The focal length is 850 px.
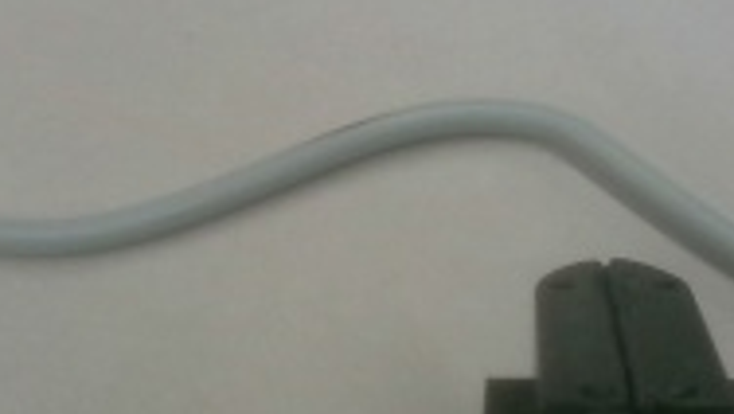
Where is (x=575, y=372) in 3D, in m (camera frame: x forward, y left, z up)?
(0.084, -0.021, -0.017)

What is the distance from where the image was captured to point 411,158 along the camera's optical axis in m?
0.183

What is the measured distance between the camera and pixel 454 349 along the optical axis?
0.535 ft

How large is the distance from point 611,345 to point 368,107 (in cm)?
11.2

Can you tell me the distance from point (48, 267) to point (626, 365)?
0.138 metres

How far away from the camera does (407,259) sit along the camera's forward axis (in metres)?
0.173

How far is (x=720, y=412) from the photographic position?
0.075m

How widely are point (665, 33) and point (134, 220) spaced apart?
4.74 inches

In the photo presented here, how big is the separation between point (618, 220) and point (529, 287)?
23mm

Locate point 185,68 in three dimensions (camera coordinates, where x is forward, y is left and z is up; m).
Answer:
(0.206, 0.039, 0.031)

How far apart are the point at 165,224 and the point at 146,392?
0.035 metres

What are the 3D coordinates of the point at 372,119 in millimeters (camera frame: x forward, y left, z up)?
(183, -2, 18)

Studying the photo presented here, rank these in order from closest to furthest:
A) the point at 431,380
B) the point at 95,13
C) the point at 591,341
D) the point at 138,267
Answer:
the point at 591,341 < the point at 431,380 < the point at 138,267 < the point at 95,13

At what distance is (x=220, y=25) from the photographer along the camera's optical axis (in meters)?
0.210

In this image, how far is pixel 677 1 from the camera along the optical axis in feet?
0.614

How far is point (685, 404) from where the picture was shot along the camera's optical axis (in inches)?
2.98

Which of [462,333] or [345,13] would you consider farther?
[345,13]

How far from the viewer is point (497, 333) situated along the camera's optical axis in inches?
6.40

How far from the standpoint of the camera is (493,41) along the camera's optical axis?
0.192 metres

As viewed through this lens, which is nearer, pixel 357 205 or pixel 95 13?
pixel 357 205

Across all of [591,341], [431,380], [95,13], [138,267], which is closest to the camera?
[591,341]

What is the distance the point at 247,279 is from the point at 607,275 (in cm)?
8.4
